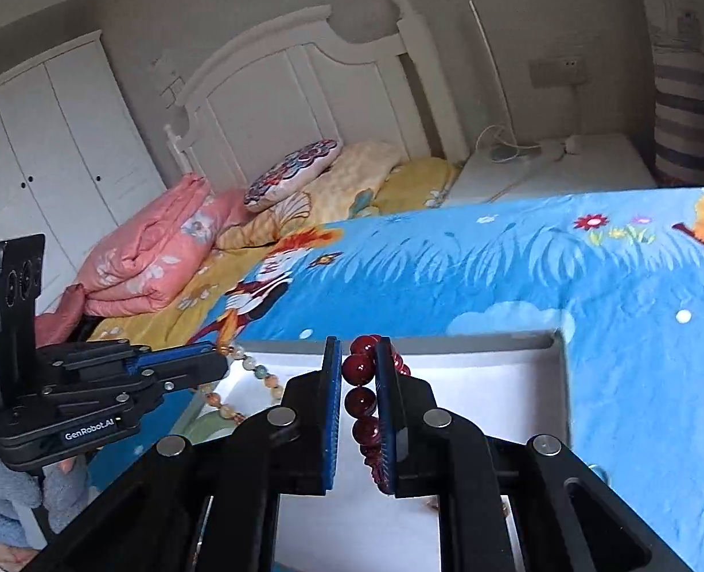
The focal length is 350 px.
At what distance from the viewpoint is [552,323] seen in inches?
9.39

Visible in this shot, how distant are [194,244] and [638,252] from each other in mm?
1203

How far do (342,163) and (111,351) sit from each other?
979mm

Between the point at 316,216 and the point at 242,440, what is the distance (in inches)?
35.02

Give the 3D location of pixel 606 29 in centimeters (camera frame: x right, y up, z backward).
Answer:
(69.3, 67.9, -57.4)

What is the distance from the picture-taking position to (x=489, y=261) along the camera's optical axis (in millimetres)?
331

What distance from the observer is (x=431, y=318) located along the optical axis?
11.90 inches

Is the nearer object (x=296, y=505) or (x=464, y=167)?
(x=296, y=505)

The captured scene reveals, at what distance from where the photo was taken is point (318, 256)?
0.484 metres

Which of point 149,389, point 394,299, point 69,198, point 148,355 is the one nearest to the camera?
point 149,389

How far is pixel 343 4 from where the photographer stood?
0.893 metres

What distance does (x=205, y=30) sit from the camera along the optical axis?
3.875 feet

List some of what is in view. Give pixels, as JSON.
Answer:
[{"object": "dark red round-bead bracelet", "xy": [362, 400]}]

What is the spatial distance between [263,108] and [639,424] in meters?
1.503

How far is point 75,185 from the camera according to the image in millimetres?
1610

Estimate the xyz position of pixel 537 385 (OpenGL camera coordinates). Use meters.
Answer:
(0.121, -0.067, -0.203)

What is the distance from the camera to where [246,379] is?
1.066 feet

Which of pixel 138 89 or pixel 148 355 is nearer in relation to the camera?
pixel 148 355
